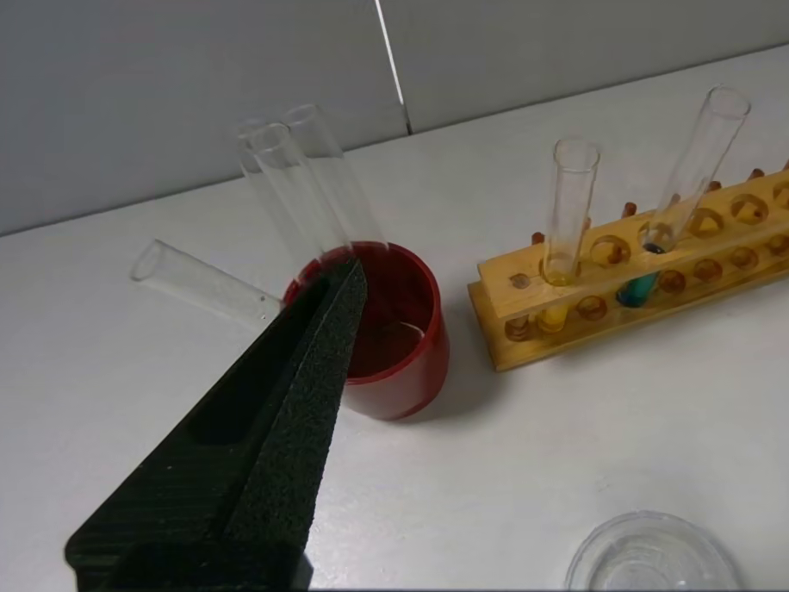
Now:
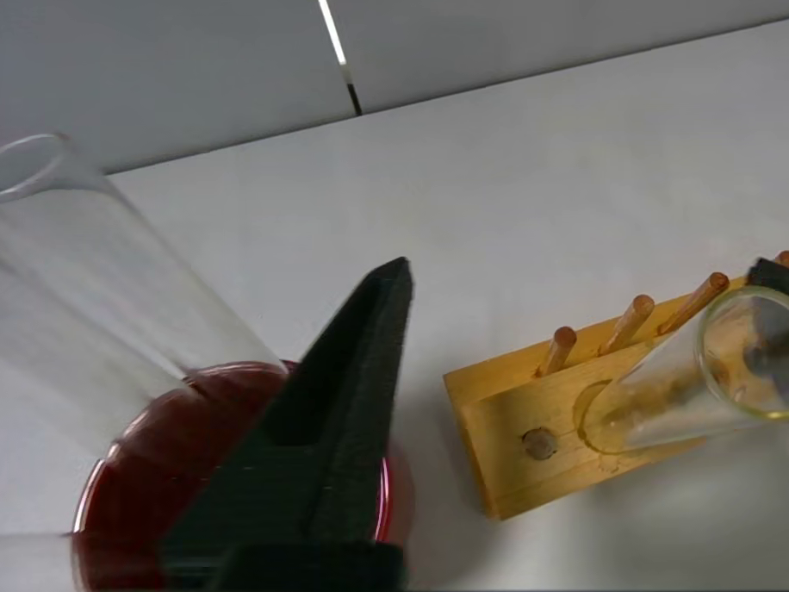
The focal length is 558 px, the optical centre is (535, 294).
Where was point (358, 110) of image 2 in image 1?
[410, 131]
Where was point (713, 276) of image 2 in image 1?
[627, 204]
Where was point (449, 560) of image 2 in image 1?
[470, 398]
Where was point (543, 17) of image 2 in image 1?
[534, 65]
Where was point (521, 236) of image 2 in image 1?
[520, 206]
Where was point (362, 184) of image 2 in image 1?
[415, 175]
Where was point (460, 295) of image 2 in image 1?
[479, 242]
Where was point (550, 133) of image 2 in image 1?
[541, 141]
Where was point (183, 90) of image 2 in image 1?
[306, 114]
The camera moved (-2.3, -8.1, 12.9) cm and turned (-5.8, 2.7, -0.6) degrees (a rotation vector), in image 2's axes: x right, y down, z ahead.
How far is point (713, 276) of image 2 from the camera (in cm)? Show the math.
In image 1: (627, 204)
Lens distortion: small
Corrected for the turn = (627, 204) rotated by (5.8, -2.7, 0.6) degrees = (603, 147)
Disparity in y = 147 - 276 = -129 px
Pixels from centre = 147 - 294 = -147 px
Depth = (focal length * move down - pixels from centre * move ahead) / disparity = (558 * (-8.1) - (-147) * 12.9) / (-129) = (-4519.8 - (-1896.3)) / (-129) = -2623.5 / (-129) = 20.3 cm
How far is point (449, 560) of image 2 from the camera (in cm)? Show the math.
In image 1: (470, 398)
Lens distortion: small
Corrected for the turn = (470, 398) rotated by (5.8, -2.7, 0.6) degrees = (443, 340)
Disparity in y = 340 - 560 = -220 px
Pixels from centre = 340 - 294 = 46 px
Depth = (focal length * move down - pixels from centre * move ahead) / disparity = (558 * (-8.1) - 46 * 12.9) / (-220) = (-4519.8 - 593.4) / (-220) = -5113.2 / (-220) = 23.2 cm
